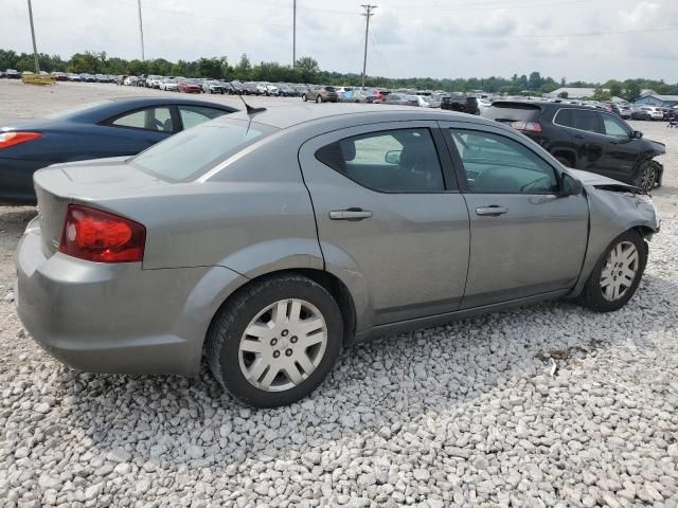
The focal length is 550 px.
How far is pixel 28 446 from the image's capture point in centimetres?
260

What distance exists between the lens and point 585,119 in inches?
382

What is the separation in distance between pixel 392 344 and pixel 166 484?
1799 mm

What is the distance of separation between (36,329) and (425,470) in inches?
76.7

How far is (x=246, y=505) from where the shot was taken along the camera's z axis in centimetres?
233

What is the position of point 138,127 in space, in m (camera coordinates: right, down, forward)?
(-2.24, -1.41, 6.12)

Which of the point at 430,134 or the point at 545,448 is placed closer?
the point at 545,448

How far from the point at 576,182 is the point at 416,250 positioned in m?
1.49

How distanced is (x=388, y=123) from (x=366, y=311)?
3.69 ft

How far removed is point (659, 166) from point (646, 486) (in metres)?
9.92

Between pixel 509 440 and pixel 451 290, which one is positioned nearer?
pixel 509 440

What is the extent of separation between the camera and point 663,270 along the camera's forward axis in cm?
562

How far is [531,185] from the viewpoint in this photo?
12.4 ft

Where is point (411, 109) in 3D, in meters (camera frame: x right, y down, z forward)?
(0.47, -0.93, 3.52)

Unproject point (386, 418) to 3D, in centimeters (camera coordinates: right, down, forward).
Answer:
(25, 89, 295)

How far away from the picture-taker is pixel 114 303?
2451 mm

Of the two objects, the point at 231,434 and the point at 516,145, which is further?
the point at 516,145

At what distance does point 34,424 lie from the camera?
2756 mm

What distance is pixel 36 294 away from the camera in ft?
8.37

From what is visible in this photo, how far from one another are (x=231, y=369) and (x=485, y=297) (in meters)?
1.77

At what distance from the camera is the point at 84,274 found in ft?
7.98
